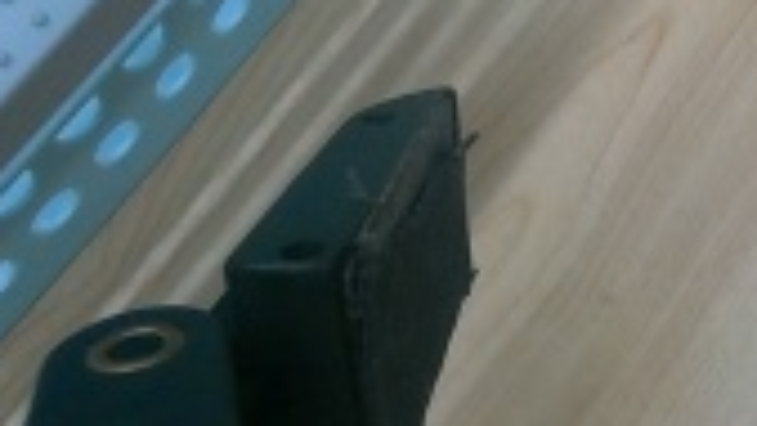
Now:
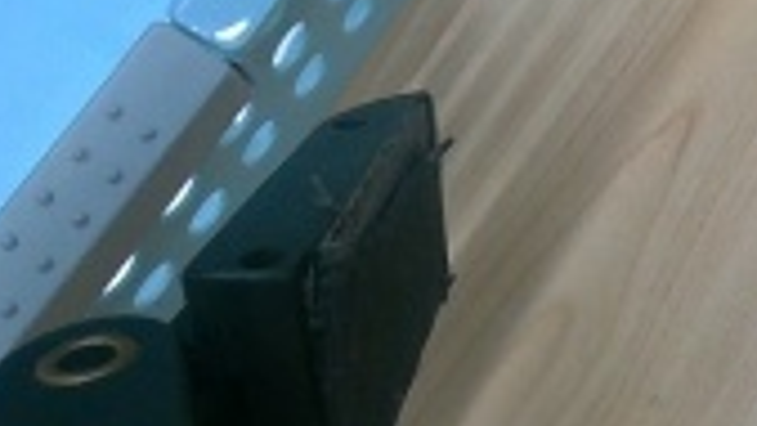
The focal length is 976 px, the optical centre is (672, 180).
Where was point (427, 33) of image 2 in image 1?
out of view
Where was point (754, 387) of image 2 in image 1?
[708, 292]
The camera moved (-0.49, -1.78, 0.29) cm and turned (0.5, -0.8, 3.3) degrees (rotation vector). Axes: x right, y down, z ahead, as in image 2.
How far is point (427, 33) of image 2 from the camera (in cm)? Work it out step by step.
In image 1: out of view, so can't triangulate
Depth: about 20.5 cm
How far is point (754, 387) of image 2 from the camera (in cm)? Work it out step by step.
In image 1: (708, 292)
Lens distortion: small
With the camera's turn undone = (708, 292) rotated by (-0.5, 0.8, -3.3) degrees = (728, 298)
Parallax in y = 298 - 387 = -89 px
Pixels from centre = 298 - 180 = 118 px
Depth = (focal length * move down - pixels from centre * move ahead) / parallax = (976 * (-1.78) - 118 * 0.29) / (-89) = (-1737.28 - 34.22) / (-89) = -1771.5 / (-89) = 19.9 cm
